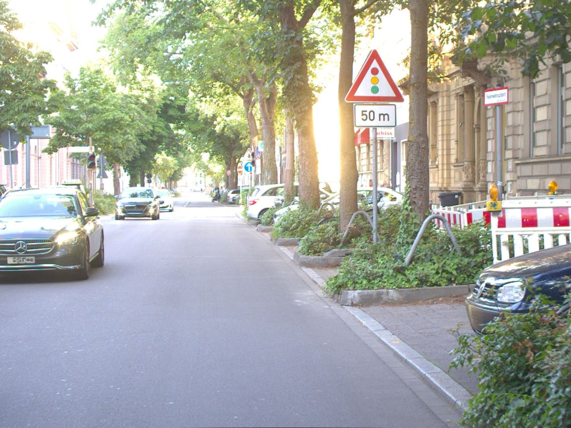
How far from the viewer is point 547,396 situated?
661 centimetres

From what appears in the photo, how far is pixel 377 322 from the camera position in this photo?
13.5 meters

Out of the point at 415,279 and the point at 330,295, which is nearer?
the point at 415,279

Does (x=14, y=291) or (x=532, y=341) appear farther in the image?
(x=14, y=291)

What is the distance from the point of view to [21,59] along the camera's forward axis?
122 ft

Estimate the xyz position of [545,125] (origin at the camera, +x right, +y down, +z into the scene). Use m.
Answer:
(6.43, -2.19, 30.25)

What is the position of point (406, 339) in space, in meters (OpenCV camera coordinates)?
(1.20, 1.24, 12.11)

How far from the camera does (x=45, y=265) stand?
18722mm

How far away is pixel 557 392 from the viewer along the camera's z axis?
6600 mm

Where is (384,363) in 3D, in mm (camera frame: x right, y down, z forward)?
(854, 1286, 10584)

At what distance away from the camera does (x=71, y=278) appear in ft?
65.0

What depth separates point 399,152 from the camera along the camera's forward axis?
5480cm

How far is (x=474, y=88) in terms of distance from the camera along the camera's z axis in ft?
123

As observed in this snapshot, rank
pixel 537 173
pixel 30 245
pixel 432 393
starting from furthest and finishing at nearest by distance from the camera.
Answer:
pixel 537 173 → pixel 30 245 → pixel 432 393

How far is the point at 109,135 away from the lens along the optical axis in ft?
210

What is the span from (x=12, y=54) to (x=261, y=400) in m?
28.8

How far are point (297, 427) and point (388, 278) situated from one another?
7.73m

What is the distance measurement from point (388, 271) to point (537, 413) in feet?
29.7

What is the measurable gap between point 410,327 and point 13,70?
24.7 m

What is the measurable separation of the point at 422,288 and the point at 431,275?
0.24 meters

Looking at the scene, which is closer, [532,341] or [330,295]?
[532,341]

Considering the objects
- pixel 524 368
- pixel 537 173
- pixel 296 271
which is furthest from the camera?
pixel 537 173

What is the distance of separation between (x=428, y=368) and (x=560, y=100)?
20.1 metres
